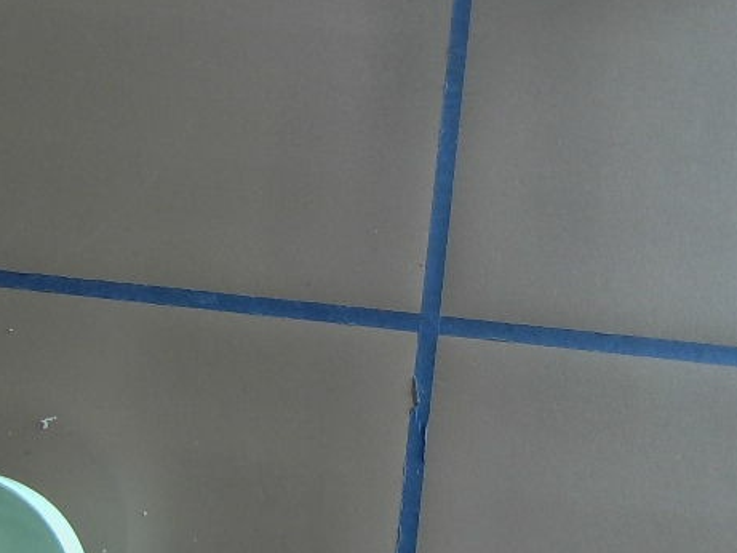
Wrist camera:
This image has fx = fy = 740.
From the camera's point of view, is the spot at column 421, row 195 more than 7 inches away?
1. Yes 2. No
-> 1
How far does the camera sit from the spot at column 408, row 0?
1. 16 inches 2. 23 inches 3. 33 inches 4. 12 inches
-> 1
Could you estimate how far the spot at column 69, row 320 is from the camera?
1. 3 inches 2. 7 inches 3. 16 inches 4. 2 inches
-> 3
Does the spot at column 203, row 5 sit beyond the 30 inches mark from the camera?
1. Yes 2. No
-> 2
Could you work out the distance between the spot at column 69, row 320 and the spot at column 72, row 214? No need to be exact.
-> 2 inches
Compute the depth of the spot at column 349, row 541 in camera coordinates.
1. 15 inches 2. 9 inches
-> 1
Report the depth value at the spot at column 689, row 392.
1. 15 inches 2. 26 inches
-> 1
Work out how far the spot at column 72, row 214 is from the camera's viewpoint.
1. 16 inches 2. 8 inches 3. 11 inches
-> 1
